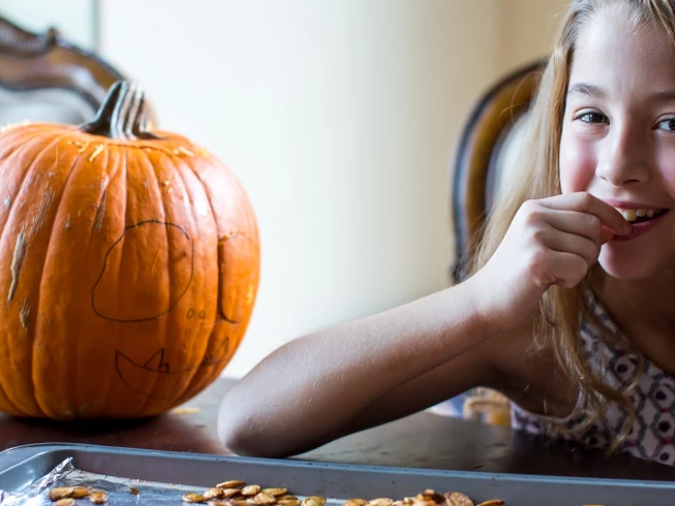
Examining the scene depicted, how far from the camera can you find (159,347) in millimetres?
798

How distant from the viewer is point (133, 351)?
2.59 feet

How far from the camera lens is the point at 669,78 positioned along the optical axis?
2.53ft

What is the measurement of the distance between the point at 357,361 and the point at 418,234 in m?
2.32

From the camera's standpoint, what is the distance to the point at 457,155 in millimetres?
1380

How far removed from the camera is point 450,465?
0.71 metres

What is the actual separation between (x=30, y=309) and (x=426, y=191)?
7.89 ft

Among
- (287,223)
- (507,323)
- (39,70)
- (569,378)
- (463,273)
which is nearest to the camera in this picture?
(507,323)

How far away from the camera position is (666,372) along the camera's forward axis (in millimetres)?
940

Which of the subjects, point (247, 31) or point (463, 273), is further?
point (247, 31)

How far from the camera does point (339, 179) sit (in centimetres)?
275

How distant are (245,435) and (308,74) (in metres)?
1.98

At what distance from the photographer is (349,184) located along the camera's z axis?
2.79 m

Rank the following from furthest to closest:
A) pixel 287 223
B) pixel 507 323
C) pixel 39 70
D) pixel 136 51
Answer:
pixel 287 223, pixel 136 51, pixel 39 70, pixel 507 323

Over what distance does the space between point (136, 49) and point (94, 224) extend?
139cm

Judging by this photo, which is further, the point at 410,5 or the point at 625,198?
the point at 410,5

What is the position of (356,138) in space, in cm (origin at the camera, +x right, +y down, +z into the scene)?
(6, -35, 280)

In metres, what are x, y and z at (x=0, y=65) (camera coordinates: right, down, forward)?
(-0.56, -0.31, 1.49)

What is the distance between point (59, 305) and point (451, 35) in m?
2.45

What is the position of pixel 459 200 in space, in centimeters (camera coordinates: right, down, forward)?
(18, -8, 137)

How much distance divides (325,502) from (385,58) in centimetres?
242

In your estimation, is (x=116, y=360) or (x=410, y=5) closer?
(x=116, y=360)

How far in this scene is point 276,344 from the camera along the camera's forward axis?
2.51m
